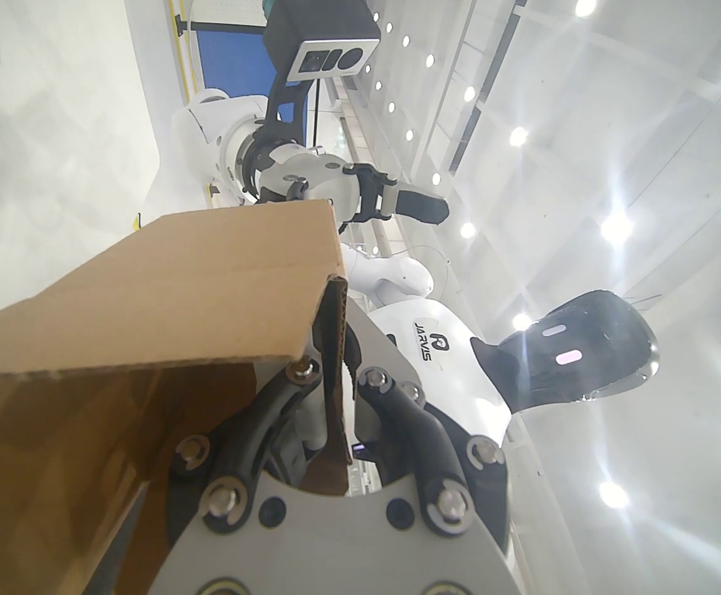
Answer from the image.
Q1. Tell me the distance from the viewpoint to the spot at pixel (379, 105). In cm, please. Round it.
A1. The depth is 767 cm.

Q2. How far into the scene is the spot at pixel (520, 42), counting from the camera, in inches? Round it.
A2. The depth is 180 in.

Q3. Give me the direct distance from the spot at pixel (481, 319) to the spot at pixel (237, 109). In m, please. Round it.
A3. About 5.49 m apart.

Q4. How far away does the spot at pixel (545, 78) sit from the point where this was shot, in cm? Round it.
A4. Its depth is about 435 cm.

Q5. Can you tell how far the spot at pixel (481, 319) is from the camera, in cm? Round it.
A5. The spot at pixel (481, 319) sits about 527 cm away.

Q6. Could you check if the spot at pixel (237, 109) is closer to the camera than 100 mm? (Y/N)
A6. N.

